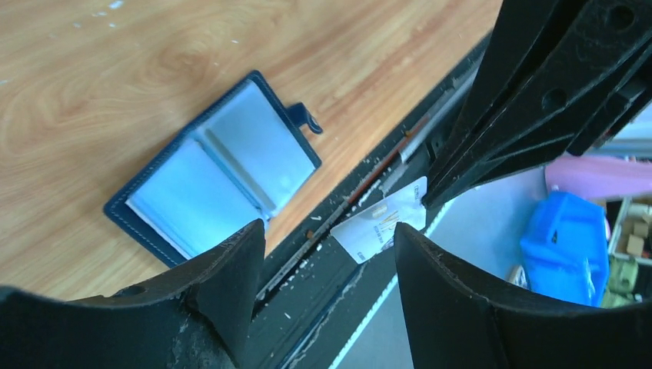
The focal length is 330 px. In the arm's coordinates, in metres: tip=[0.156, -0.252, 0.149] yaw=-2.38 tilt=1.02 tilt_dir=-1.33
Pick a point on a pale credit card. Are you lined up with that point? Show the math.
Pale credit card: at (363, 234)
Spot straight below the gripper: (219, 202)
Offset right in the picture: about 0.028 m
Offset up in the picture: about -0.008 m
Picture right, in the arm's axes = (cos(yaw), sin(yaw)) = (cos(-2.38), sin(-2.38)) = (-0.724, -0.690)
Picture up, in the arm's axes = (-sin(yaw), cos(yaw)) = (0.690, -0.724)
Move = offset right * picture right + offset up * picture up = 0.028 * (-0.724, -0.690) + (-0.008) * (0.690, -0.724) = (-0.026, -0.014) m
Target = tip + move = (0.156, -0.252) + (-0.026, -0.014) = (0.130, -0.266) m
Distance to move = sqrt((-0.026)^2 + (-0.014)^2) = 0.030 m
Lined up (within 0.02 m)? 0.030 >= 0.02, so no
